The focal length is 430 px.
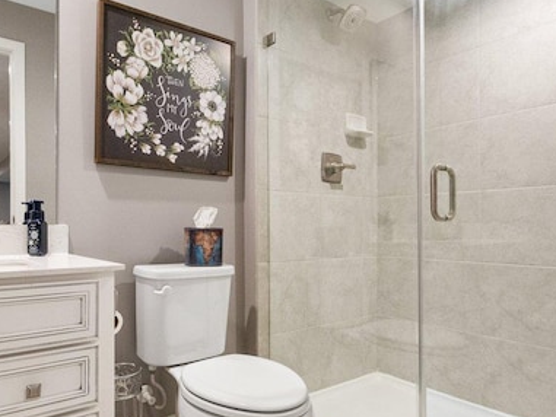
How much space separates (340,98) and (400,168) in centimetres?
47

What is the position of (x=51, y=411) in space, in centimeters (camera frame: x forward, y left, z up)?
(101, 56, -51)

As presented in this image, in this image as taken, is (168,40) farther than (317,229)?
No

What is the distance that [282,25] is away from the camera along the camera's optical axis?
6.99ft

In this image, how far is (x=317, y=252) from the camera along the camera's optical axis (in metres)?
2.17

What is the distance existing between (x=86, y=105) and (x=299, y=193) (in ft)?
3.36

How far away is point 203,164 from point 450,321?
1319mm

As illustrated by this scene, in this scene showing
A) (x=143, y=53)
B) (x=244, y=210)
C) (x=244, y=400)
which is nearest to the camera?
(x=244, y=400)

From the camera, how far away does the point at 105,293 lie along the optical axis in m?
1.11

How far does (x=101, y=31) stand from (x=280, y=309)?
1408 millimetres

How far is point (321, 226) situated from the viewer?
2.19 metres

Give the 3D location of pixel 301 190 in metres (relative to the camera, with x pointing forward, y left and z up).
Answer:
(2.13, -0.11, 0.08)

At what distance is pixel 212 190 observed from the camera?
1968mm

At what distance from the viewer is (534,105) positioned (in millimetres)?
1921

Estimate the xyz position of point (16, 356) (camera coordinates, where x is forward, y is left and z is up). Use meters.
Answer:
(0.96, 0.62, -0.35)

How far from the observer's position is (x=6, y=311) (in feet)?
3.11

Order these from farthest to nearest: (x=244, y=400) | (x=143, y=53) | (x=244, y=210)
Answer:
(x=244, y=210)
(x=143, y=53)
(x=244, y=400)

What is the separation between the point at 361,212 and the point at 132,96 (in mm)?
1224

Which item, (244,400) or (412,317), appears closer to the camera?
(244,400)

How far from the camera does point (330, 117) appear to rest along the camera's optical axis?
2213mm

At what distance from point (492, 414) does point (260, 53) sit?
6.46 feet

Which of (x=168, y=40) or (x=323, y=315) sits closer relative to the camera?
(x=168, y=40)

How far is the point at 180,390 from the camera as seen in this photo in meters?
1.33
